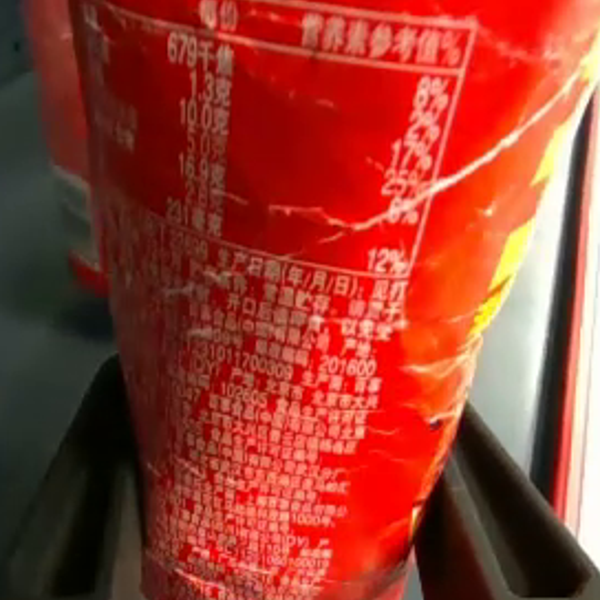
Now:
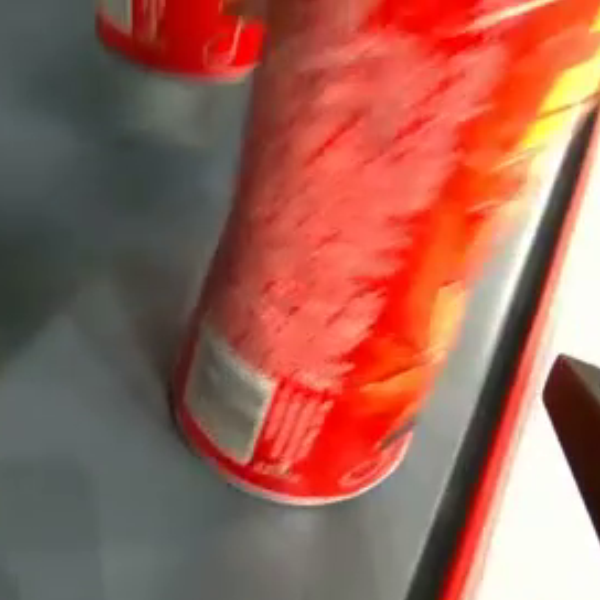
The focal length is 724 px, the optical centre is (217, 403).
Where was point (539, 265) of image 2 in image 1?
[545, 417]
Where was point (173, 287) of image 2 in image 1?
hidden
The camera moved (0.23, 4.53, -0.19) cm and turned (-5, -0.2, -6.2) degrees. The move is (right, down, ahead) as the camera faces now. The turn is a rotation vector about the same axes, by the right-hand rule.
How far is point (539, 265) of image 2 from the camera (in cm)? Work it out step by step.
Same point in image 1: (545, 417)
Lens distortion: small
Without the rotation = (545, 417) rotated by (5, 0.2, 6.2) degrees = (548, 389)
Disparity in y = 389 - 265 = 124 px
Pixels from centre = 389 - 403 = -14 px
Depth = (focal length * move down - pixels from centre * move ahead) / disparity = (724 * 4.53 - (-14) * (-0.19)) / 124 = (3279.72 - 2.66) / 124 = 3277.06 / 124 = 26.4 cm
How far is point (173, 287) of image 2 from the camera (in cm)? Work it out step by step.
Same point in image 1: hidden, so can't triangulate
Depth by eye ~ 23.4 cm
